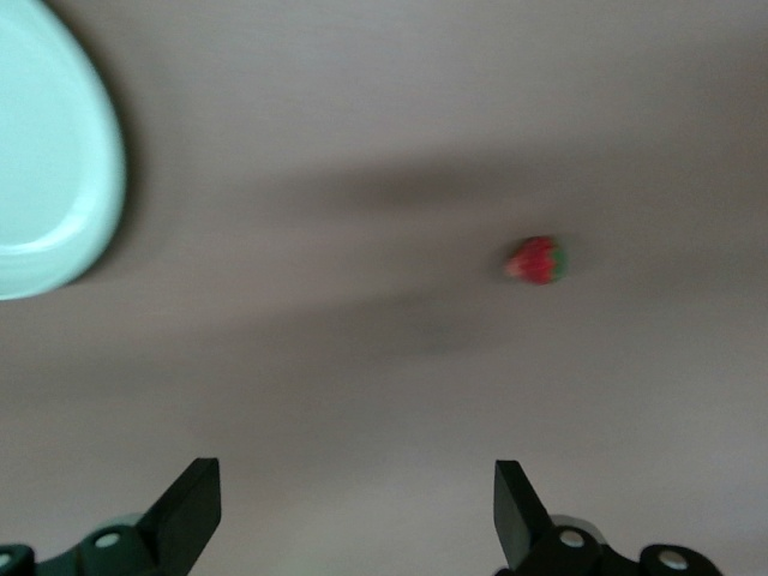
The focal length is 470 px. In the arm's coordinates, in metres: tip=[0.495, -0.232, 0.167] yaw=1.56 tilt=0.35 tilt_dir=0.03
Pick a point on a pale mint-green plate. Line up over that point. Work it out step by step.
Pale mint-green plate: at (63, 156)
Where the gripper would land: (367, 277)
Error right in the picture ≈ -0.178 m
Error up in the picture ≈ 0.087 m
Picture right, in the arm's axes = (cos(yaw), sin(yaw)) = (cos(1.56), sin(1.56)) = (0.011, 1.000)
Picture up, in the arm's axes = (-sin(yaw), cos(yaw)) = (-1.000, 0.011)
Move = error right × picture right + error up × picture up = -0.178 × (0.011, 1.000) + 0.087 × (-1.000, 0.011) = (-0.089, -0.177) m
New position = tip + move = (0.495, -0.232) + (-0.089, -0.177) = (0.406, -0.409) m
Distance to move = √((-0.089)² + (-0.177)²) = 0.198 m
Lined up already (within 0.02 m)? 0.198 ≥ 0.02, so no
